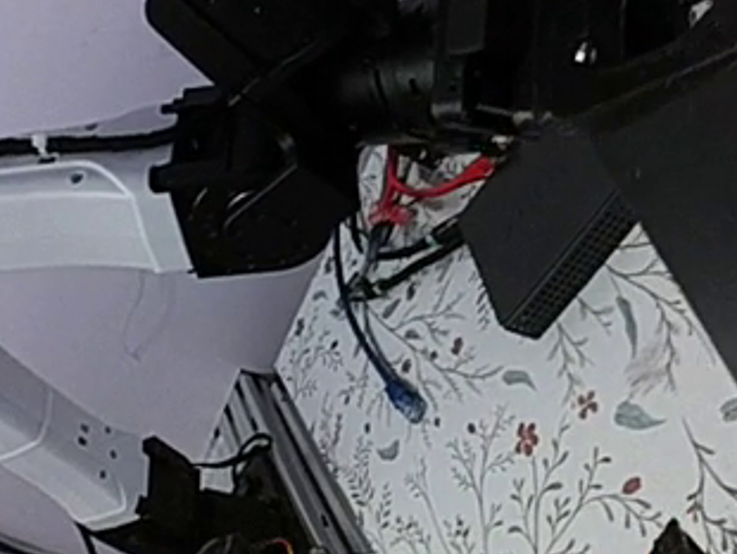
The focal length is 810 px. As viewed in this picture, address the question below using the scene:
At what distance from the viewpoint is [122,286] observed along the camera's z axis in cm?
75.9

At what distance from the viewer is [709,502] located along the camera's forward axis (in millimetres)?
311

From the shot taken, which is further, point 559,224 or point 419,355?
point 419,355

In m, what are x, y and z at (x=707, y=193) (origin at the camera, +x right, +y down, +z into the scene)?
(0.090, -0.021, 0.202)

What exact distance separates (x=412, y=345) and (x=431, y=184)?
122mm

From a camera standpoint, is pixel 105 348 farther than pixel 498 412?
Yes

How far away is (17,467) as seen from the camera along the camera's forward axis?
0.48 metres

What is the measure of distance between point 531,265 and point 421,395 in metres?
0.14

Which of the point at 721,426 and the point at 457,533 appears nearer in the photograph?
the point at 721,426

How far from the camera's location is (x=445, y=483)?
1.563 feet

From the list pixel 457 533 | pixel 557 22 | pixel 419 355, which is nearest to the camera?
pixel 557 22

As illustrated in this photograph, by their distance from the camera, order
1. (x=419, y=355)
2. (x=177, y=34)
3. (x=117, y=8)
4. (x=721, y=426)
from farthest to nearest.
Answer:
(x=117, y=8) → (x=419, y=355) → (x=721, y=426) → (x=177, y=34)

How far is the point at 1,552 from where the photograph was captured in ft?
2.61

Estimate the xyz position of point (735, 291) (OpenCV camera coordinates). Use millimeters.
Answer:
(95, 6, 196)

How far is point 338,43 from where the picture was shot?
29.1 centimetres

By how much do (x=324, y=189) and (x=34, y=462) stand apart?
300 mm

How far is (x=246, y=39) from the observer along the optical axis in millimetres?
276

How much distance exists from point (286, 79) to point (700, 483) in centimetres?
23.9

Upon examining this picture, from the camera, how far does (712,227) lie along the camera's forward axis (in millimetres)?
202

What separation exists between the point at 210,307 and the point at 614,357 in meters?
0.50

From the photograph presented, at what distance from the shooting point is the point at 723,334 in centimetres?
19.9

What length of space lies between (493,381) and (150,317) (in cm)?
42.4

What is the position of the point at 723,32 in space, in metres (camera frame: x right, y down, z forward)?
(0.092, -0.062, 0.189)
